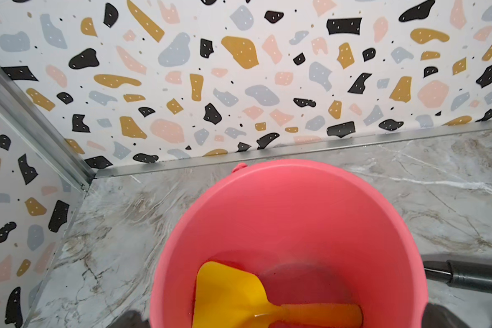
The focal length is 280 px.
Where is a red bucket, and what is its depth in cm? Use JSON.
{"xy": [289, 170], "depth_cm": 28.6}
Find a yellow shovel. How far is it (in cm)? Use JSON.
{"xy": [229, 306], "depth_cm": 27.8}
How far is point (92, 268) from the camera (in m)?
0.427
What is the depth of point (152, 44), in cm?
41.3
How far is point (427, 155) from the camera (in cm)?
50.1
